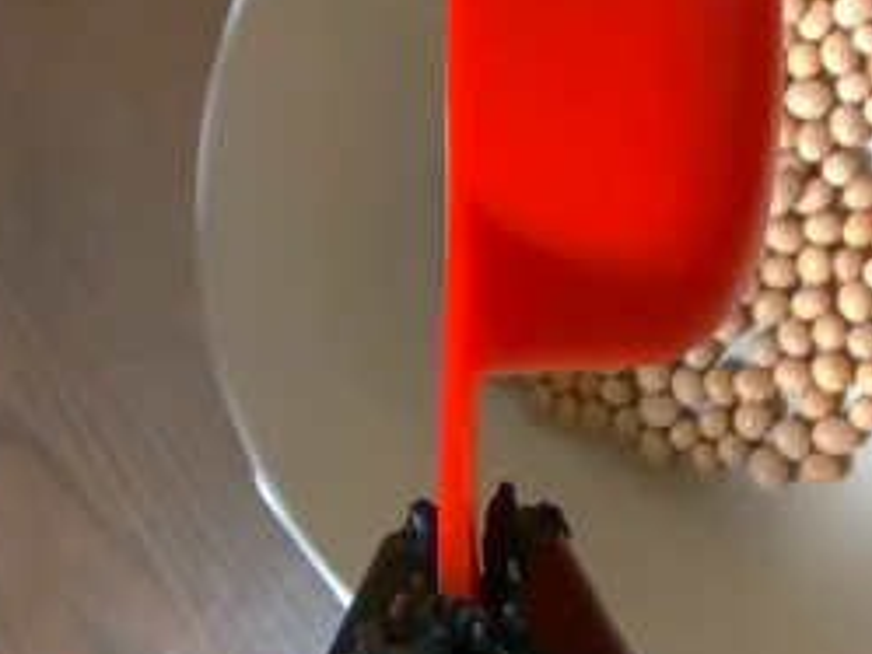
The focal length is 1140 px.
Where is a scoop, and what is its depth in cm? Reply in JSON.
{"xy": [611, 8], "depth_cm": 8.9}
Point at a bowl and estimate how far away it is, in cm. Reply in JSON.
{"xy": [821, 603], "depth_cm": 18.2}
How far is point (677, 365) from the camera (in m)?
0.226
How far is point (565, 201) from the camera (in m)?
0.088
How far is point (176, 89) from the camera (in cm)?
37.2
